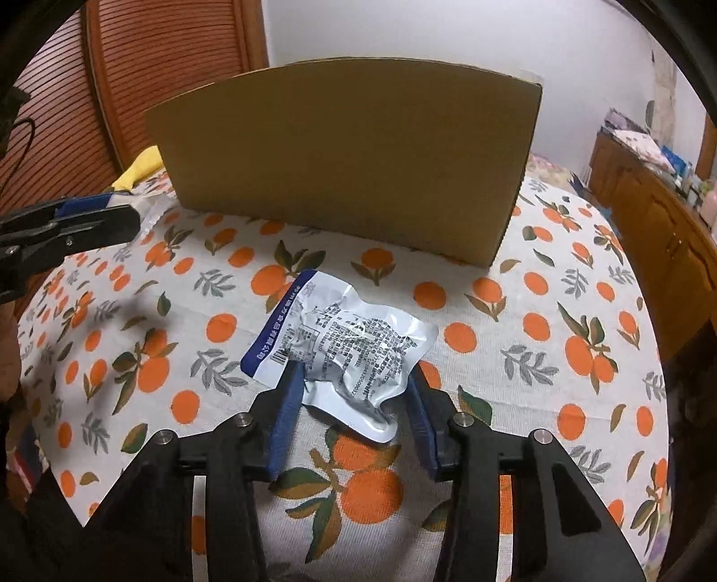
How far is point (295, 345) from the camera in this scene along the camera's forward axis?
0.412ft

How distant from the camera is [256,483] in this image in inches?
3.76

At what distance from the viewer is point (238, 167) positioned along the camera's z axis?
18.1cm

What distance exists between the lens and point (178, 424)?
11.2cm

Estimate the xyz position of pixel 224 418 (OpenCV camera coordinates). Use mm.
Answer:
(-62, 59, 115)

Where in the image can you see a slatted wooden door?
(170, 72)

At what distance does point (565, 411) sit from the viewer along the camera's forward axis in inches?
4.05

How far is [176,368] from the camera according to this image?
13.3 centimetres

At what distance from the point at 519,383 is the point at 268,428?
0.119 metres

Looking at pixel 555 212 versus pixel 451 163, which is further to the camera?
pixel 555 212

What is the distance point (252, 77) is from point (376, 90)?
3.00 inches

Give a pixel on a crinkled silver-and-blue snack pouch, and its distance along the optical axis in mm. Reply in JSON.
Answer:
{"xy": [345, 345], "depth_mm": 118}

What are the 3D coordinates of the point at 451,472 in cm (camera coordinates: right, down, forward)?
(2.9, 5.1, 6.4)

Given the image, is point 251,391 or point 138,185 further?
point 138,185

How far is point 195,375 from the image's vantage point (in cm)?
13.0

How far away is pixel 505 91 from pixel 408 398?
14.2 cm

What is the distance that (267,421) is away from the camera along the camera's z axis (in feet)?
0.262

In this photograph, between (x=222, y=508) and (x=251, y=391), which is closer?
(x=222, y=508)

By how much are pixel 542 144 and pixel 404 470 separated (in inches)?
88.45
